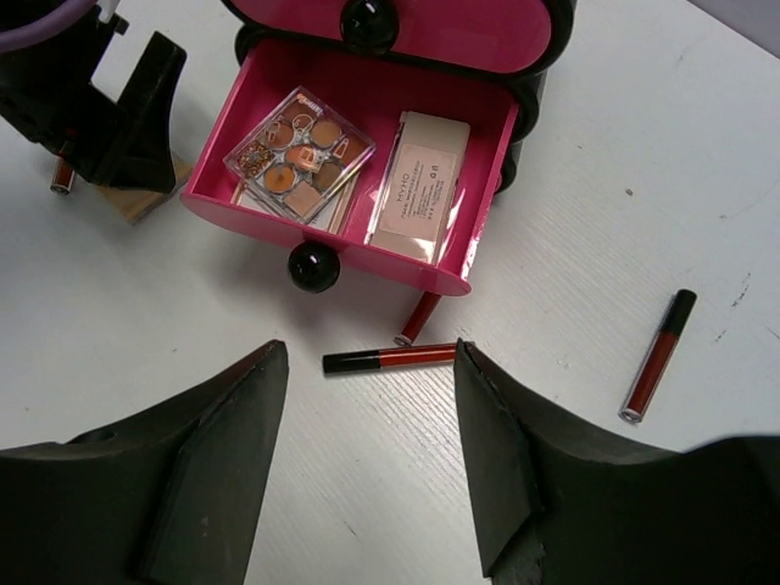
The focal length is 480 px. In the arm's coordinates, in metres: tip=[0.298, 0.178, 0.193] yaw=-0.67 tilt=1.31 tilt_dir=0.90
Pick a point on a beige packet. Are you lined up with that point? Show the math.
Beige packet: at (418, 183)
Where the gripper would land if it went straight down: (379, 436)
Error right in the picture ≈ 0.023 m
Error up in the picture ≈ 0.140 m
Picture right, in the arm's axes = (cos(yaw), sin(yaw)) = (cos(-0.67), sin(-0.67)) = (0.784, -0.621)
Picture up, in the arm's axes = (-sin(yaw), cos(yaw)) = (0.621, 0.784)
Move = error right × picture right + error up × picture up = 0.023 × (0.784, -0.621) + 0.140 × (0.621, 0.784) = (0.105, 0.095) m
Target = tip + move = (0.298, 0.178) + (0.105, 0.095) = (0.403, 0.273) m
Distance to move = √(0.105² + 0.095²) = 0.142 m
Lined up (within 0.02 m)? 0.142 ≥ 0.02, so no
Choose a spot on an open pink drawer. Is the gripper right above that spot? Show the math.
Open pink drawer: at (329, 250)
Where the gripper would land if it went straight down: (379, 436)
Error right in the picture ≈ -0.028 m
Error up in the picture ≈ 0.089 m
Picture right, in the arm's axes = (cos(yaw), sin(yaw)) = (cos(-0.67), sin(-0.67)) = (0.784, -0.621)
Picture up, in the arm's axes = (-sin(yaw), cos(yaw)) = (0.621, 0.784)
Move = error right × picture right + error up × picture up = -0.028 × (0.784, -0.621) + 0.089 × (0.621, 0.784) = (0.033, 0.087) m
Target = tip + move = (0.298, 0.178) + (0.033, 0.087) = (0.331, 0.265) m
Distance to move = √(0.033² + 0.087²) = 0.093 m
Lined up (within 0.02 m)? 0.093 ≥ 0.02, so no
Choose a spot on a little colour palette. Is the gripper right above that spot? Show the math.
Little colour palette: at (299, 152)
Where the gripper would land if it went straight down: (379, 436)
Error right in the picture ≈ -0.052 m
Error up in the picture ≈ 0.157 m
Picture right, in the arm's axes = (cos(yaw), sin(yaw)) = (cos(-0.67), sin(-0.67)) = (0.784, -0.621)
Picture up, in the arm's axes = (-sin(yaw), cos(yaw)) = (0.621, 0.784)
Move = error right × picture right + error up × picture up = -0.052 × (0.784, -0.621) + 0.157 × (0.621, 0.784) = (0.057, 0.155) m
Target = tip + move = (0.298, 0.178) + (0.057, 0.155) = (0.355, 0.333) m
Distance to move = √(0.057² + 0.155²) = 0.165 m
Lined up (within 0.02 m)? 0.165 ≥ 0.02, so no
